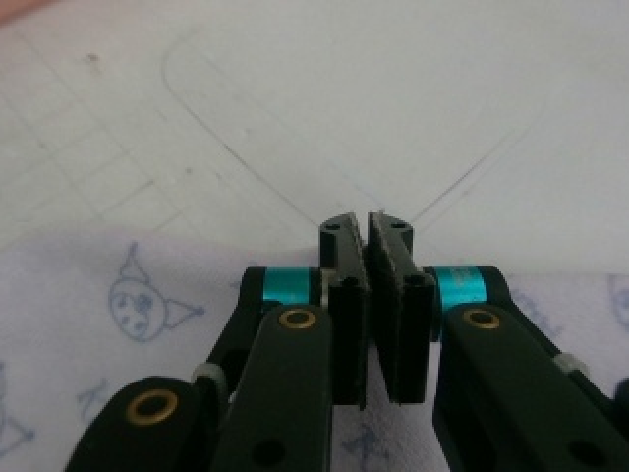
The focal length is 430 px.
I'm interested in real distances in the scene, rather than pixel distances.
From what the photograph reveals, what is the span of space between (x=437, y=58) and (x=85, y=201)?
0.17 meters

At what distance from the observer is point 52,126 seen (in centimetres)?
18.5

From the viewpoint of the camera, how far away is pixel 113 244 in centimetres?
15.8

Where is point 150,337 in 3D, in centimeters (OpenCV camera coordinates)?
(-5.4, 3.4, 14.2)

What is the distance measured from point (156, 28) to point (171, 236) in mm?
122

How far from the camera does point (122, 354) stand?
13.8 cm

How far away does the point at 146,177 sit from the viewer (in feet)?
0.57

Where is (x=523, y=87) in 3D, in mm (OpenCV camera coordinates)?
(97, -69, 197)

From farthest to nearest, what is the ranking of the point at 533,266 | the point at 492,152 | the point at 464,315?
1. the point at 492,152
2. the point at 533,266
3. the point at 464,315

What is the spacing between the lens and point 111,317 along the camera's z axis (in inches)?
5.63

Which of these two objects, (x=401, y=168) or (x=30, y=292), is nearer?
(x=30, y=292)

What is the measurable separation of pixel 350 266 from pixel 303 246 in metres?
0.07

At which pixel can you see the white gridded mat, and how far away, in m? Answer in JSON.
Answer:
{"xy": [453, 109], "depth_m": 0.190}

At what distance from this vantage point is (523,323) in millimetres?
78

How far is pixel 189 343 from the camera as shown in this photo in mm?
137

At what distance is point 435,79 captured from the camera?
0.20m

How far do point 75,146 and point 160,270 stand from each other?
0.07 meters

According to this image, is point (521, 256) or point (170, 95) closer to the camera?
point (521, 256)
